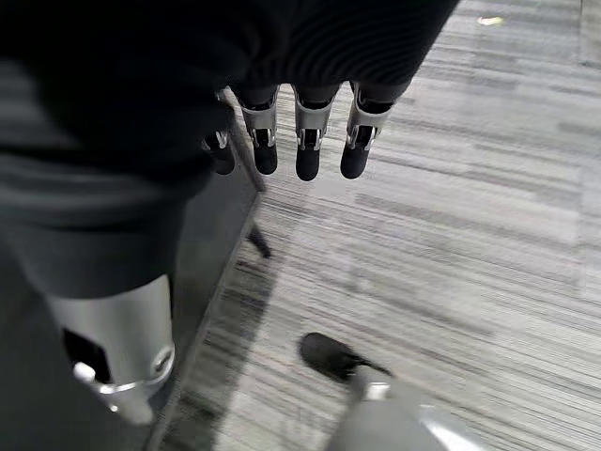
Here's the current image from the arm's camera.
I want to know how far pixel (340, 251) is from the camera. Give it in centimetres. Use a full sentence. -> The camera depth at pixel (340, 251) is 61.8 centimetres.
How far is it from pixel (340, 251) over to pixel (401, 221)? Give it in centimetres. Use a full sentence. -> The real-world distance between pixel (340, 251) and pixel (401, 221) is approximately 14.3 centimetres.
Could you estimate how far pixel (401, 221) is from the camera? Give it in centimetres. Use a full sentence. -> The depth of pixel (401, 221) is 62.2 centimetres.
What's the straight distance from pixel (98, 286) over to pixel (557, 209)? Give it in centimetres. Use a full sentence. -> distance from pixel (98, 286) to pixel (557, 209) is roughly 77.5 centimetres
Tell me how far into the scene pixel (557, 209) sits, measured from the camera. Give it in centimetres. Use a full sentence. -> As far as I can tell, pixel (557, 209) is 58.1 centimetres from the camera.
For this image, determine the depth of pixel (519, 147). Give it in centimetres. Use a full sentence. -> In camera coordinates, pixel (519, 147) has a depth of 64.1 centimetres.
